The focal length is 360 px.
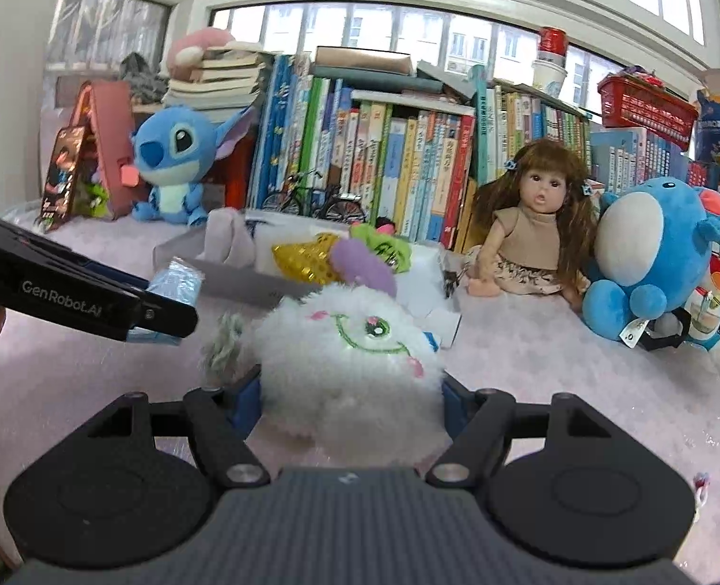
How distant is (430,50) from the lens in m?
0.696

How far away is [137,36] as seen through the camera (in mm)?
570

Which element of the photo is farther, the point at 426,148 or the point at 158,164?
the point at 426,148

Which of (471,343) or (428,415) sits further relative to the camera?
(471,343)

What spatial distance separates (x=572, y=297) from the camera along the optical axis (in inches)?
17.56

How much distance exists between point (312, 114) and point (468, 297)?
1.293 ft

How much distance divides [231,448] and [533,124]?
646 mm

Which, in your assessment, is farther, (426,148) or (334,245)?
(426,148)

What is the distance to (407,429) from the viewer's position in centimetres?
12.7

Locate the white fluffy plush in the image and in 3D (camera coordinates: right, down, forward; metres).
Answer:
(354,359), at (-0.002, 0.026, 0.134)

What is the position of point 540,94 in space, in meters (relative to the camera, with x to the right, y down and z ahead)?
(0.317, -0.342, 0.486)

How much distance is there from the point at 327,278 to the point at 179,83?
0.507 meters

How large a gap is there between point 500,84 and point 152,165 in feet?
1.917

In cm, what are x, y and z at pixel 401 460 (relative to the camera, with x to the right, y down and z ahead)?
(1.7, 6.6, 12.8)

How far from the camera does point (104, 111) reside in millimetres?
426

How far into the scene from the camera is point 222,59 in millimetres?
523

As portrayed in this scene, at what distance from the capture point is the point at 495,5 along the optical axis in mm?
528

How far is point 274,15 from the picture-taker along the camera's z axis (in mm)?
730
